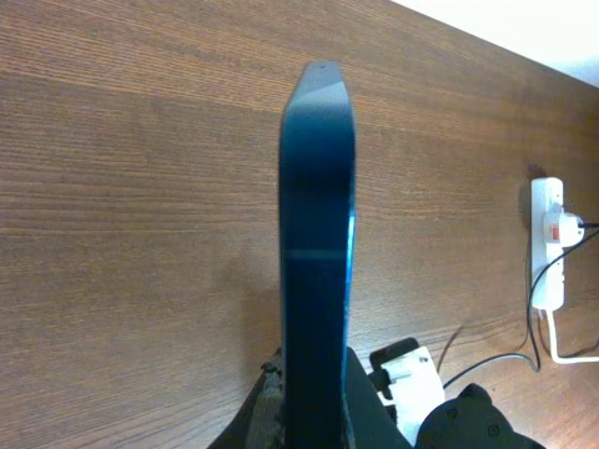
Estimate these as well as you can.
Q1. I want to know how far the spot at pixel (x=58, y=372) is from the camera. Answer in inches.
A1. ~11.1 inches

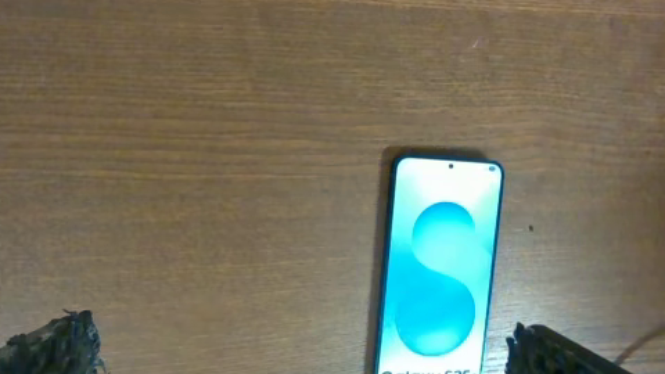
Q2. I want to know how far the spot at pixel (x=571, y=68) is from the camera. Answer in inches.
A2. ~12.4 inches

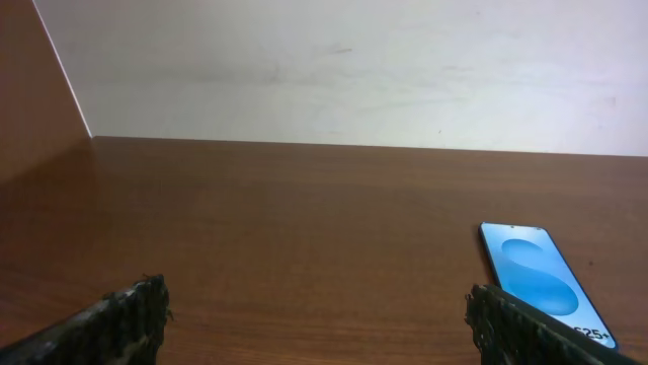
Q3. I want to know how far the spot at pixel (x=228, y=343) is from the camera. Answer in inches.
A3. ~10.7 inches

